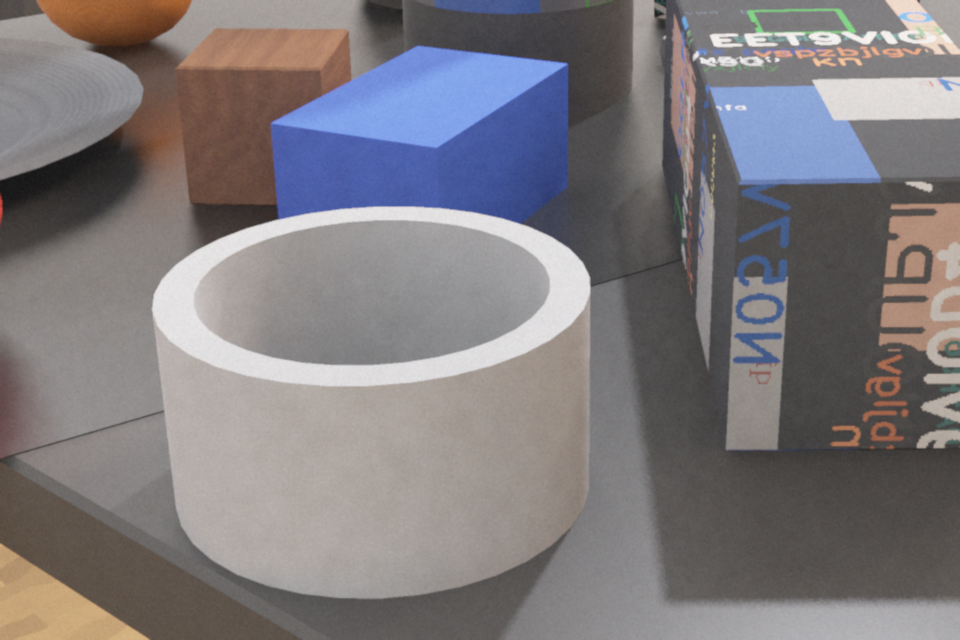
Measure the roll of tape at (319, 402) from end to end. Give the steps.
True span ≈ 8.9 cm
Endpoints: (164, 402), (589, 402)
Span in the image = 589 - 164 = 425 px
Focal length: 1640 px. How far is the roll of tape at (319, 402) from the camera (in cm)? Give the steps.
Depth = focal length × true span / span in the image = 1640 × 8.9 / 425 = 34.3 cm
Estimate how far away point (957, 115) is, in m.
0.39
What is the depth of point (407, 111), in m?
0.48
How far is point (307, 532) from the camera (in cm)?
32.4
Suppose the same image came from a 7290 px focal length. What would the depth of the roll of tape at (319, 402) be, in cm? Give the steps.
Depth = focal length × true span / span in the image = 7290 × 8.9 / 425 = 152.7 cm
